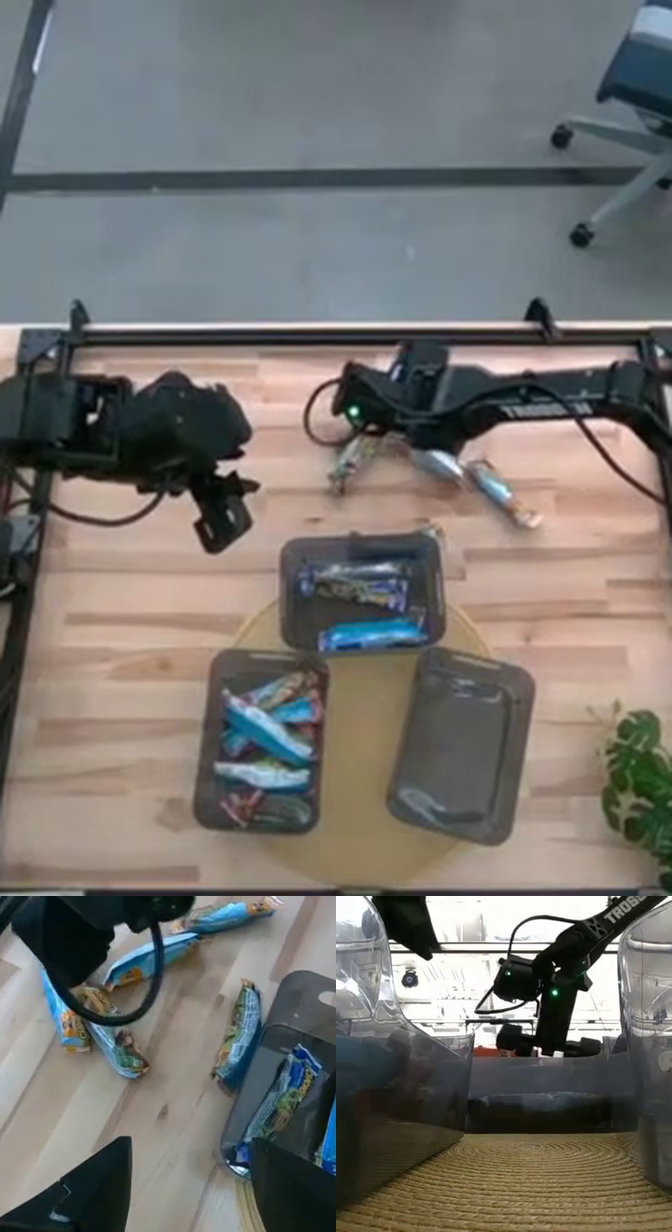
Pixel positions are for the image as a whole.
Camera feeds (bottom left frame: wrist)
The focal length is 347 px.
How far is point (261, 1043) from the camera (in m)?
0.371
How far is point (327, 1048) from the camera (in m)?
0.366
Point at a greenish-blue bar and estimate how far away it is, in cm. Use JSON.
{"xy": [237, 1035], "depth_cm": 36.2}
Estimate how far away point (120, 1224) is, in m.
0.088
